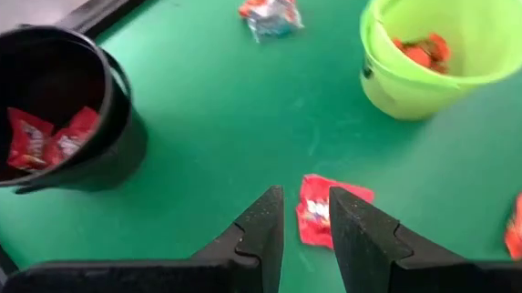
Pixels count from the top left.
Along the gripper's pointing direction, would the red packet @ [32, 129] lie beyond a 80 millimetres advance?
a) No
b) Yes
b
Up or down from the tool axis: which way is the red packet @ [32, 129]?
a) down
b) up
a
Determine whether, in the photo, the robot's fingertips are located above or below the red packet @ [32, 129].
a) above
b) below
b
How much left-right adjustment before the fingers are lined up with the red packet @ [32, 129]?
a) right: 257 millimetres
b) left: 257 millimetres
b
